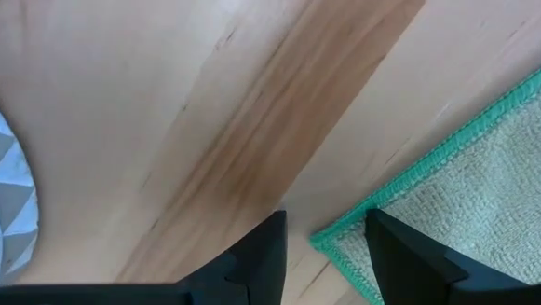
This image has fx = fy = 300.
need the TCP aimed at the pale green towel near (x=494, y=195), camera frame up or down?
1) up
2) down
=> 1)
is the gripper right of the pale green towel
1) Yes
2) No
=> 2)
